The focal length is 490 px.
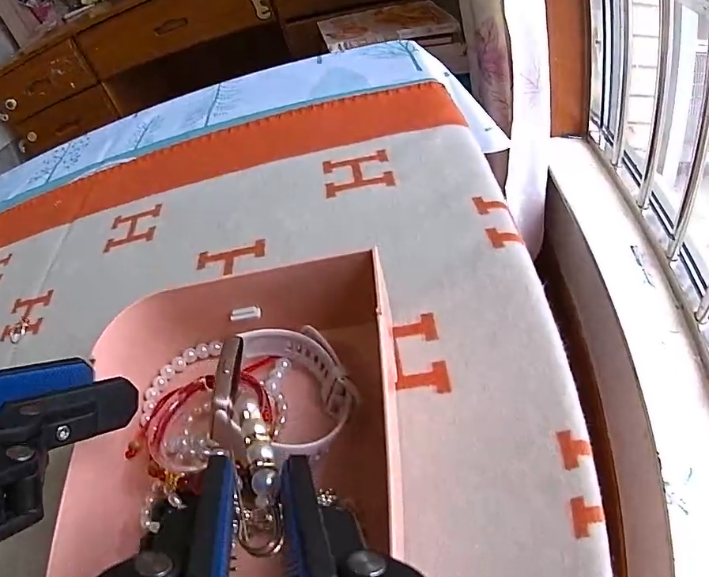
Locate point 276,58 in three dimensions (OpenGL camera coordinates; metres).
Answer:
(-0.176, 0.601, -1.150)

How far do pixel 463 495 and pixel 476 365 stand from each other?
6.0 cm

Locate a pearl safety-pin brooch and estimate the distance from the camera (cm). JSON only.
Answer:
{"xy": [245, 422], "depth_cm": 12.4}

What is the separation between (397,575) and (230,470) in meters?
0.048

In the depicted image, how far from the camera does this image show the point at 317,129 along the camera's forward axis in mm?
375

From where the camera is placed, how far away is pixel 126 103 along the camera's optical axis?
1.139 meters

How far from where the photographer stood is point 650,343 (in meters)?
0.577

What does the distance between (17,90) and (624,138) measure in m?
1.439

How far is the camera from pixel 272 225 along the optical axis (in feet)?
0.998

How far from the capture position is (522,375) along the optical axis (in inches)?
7.99

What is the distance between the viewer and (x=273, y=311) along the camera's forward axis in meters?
0.222

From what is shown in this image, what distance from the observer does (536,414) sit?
190 mm

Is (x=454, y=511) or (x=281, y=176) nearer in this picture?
(x=454, y=511)

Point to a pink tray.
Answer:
(379, 352)

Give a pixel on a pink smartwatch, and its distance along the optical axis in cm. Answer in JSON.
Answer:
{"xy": [315, 362], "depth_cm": 21.5}

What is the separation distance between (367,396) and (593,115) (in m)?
0.886

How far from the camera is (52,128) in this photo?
1129 mm

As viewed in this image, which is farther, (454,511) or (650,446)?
(650,446)

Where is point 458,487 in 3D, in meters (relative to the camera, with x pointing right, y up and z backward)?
(0.044, -0.076, -0.176)

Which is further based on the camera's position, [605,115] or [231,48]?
[231,48]
